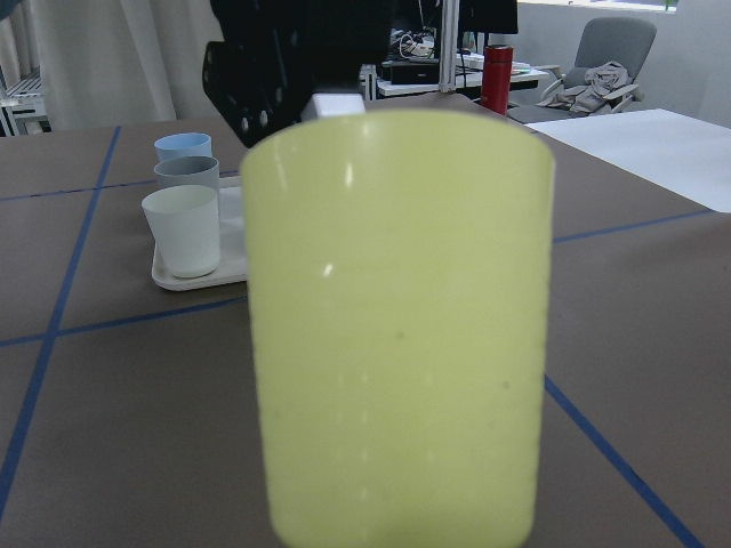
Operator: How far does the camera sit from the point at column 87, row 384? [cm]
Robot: 43.5
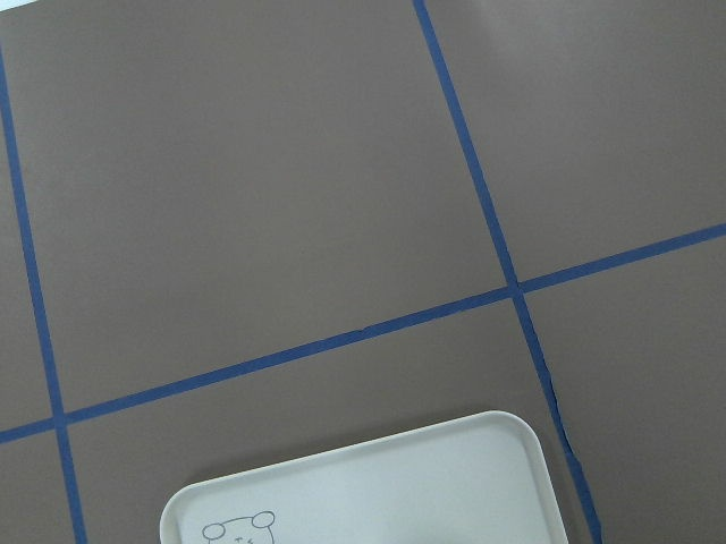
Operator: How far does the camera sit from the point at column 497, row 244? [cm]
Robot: 44.9
